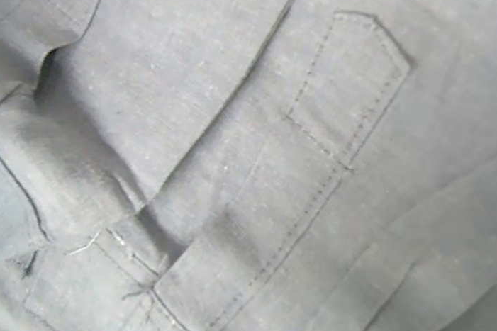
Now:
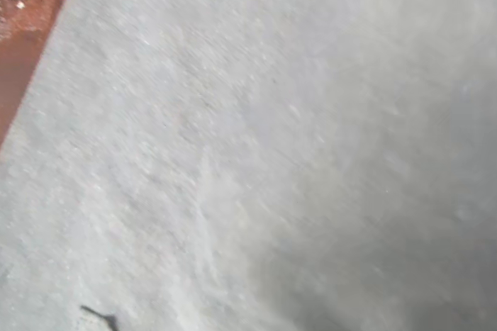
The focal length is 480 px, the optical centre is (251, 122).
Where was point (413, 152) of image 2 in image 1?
out of view
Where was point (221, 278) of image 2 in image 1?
out of view
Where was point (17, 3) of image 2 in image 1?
out of view
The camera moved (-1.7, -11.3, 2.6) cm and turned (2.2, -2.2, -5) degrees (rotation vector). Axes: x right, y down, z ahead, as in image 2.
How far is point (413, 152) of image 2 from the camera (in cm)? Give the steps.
In image 1: out of view, so can't triangulate
Estimated depth ≈ 10.1 cm
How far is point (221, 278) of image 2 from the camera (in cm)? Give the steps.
In image 1: out of view, so can't triangulate
Estimated depth ≈ 12.8 cm
